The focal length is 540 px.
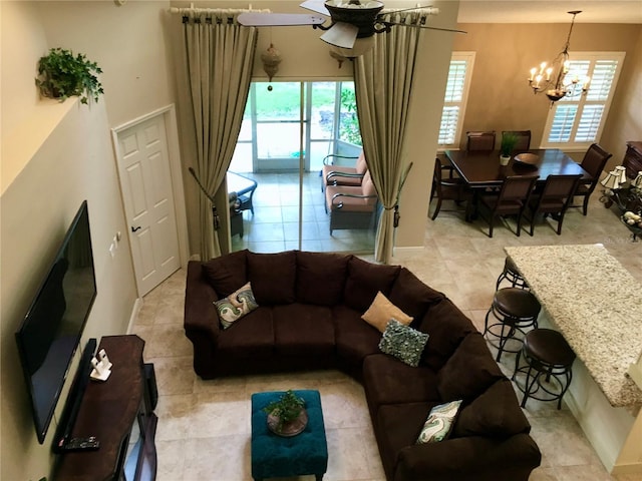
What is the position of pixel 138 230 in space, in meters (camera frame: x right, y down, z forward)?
(-2.03, -0.11, 5.98)

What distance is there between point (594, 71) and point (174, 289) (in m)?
7.58

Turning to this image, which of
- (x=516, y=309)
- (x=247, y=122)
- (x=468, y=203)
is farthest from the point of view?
(x=468, y=203)

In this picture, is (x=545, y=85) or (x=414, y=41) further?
(x=545, y=85)

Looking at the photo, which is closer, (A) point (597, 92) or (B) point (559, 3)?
(B) point (559, 3)

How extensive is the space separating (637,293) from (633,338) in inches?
26.5

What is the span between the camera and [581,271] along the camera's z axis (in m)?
5.35

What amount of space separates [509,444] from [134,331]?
3.94 meters

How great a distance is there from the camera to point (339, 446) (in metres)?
4.63

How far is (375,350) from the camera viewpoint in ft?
16.6

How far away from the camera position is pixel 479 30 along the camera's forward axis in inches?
325

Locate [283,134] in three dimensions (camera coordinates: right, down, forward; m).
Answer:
(-0.46, -1.29, 6.55)

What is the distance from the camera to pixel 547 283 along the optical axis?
5.18m

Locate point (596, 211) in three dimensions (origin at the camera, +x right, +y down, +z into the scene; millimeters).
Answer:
(4419, -459, 8617)

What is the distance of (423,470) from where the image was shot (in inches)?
148

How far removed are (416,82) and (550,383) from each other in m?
3.52

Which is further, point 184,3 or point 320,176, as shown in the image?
point 320,176

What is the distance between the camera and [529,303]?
5.32m

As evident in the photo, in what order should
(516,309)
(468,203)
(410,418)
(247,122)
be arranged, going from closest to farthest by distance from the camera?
(410,418) < (516,309) < (247,122) < (468,203)

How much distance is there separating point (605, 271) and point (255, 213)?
13.6ft

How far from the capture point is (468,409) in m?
4.05

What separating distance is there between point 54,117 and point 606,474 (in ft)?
16.9

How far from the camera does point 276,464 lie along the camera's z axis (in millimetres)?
4035
